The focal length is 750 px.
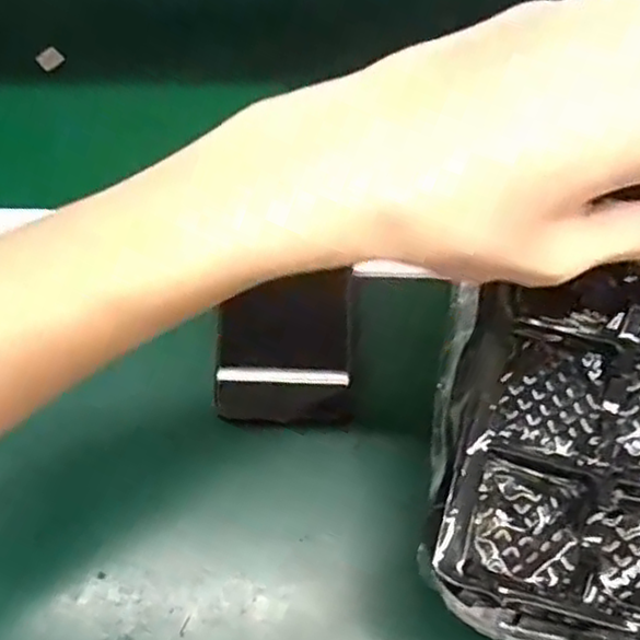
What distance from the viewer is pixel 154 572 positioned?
1.411 feet

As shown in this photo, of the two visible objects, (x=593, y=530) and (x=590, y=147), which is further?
(x=593, y=530)

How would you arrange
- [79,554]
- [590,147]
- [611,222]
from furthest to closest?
[79,554]
[611,222]
[590,147]

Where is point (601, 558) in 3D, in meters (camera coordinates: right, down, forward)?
(0.106, 0.093, 0.291)

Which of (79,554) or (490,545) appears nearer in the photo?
(490,545)

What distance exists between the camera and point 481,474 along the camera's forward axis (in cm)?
29.7

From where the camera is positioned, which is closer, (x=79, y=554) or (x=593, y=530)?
(x=593, y=530)

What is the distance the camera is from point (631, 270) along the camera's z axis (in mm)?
347

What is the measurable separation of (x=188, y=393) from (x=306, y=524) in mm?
105

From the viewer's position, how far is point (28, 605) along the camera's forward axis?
0.414 m

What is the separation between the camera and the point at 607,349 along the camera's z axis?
32.7 centimetres

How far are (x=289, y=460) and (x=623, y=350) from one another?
19.2 cm

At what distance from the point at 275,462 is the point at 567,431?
183 mm

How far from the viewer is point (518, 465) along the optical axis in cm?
30.4

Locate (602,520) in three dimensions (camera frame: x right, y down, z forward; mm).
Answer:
(107, 80, 297)

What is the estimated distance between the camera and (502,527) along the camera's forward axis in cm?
29.0

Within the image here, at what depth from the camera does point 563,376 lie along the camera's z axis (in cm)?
32.3

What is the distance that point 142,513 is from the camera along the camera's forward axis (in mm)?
434

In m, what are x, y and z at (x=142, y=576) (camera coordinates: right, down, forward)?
(-0.108, 0.158, 0.429)

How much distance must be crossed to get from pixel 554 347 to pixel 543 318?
12mm

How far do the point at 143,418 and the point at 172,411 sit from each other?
0.057 feet

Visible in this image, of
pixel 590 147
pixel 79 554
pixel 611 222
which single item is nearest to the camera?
pixel 590 147

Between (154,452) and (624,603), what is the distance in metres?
0.263
